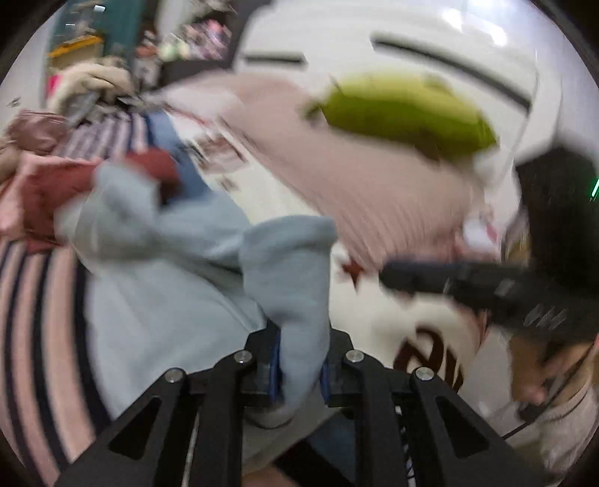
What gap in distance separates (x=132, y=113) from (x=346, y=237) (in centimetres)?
110.9

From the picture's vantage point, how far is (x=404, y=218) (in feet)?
0.850

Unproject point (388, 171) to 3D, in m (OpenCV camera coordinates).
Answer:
(0.134, -0.123, 0.309)

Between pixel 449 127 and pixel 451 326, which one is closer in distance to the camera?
pixel 451 326

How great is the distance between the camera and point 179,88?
760 mm

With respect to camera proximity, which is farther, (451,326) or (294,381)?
(451,326)

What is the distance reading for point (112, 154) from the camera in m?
0.402

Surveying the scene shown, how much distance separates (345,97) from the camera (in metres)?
0.359

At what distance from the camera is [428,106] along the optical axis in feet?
0.936

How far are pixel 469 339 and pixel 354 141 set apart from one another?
377 millimetres

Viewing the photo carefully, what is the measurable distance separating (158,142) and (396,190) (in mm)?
573

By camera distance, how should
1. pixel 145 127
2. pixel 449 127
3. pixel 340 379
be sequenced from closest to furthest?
pixel 340 379 < pixel 449 127 < pixel 145 127

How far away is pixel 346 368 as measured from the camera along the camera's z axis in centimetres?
7.3

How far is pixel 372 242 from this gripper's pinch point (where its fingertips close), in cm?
17.0

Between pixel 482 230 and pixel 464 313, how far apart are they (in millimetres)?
261

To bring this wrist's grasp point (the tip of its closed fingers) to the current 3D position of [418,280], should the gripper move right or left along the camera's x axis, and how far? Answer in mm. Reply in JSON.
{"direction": "right", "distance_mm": 66}

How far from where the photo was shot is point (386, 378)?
0.063 meters

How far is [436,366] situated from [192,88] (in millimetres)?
1155

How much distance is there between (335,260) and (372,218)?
69 millimetres

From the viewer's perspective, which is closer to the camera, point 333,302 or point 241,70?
point 333,302

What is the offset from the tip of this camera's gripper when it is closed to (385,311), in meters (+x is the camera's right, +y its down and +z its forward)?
(0.094, 0.028, 0.099)

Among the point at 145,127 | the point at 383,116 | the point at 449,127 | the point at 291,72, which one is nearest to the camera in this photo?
the point at 449,127

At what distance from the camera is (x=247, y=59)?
90.5cm

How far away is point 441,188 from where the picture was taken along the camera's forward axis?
0.969 ft

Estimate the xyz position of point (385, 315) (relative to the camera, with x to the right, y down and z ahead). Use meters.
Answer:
(0.092, 0.066, 0.226)

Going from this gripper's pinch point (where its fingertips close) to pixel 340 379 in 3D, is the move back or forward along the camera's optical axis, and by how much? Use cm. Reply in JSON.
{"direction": "back", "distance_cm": 6.1}

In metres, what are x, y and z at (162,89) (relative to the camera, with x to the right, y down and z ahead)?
(-0.777, -0.933, 0.882)
